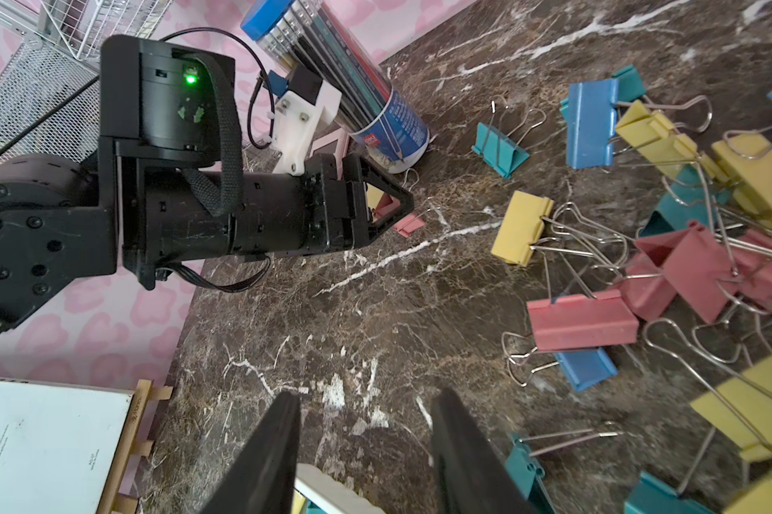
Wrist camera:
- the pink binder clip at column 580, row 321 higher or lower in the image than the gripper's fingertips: higher
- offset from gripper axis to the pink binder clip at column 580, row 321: 12.5 cm to the right / 5.4 cm down
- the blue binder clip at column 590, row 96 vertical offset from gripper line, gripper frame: 5.0 cm up
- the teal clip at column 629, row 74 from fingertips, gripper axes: 18.7 cm to the right / 5.8 cm up / 19.9 cm forward
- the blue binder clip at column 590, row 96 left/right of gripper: right
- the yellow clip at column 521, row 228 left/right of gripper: right
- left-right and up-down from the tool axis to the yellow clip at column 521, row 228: 12.0 cm to the right / 4.1 cm down
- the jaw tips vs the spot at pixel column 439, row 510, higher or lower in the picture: higher
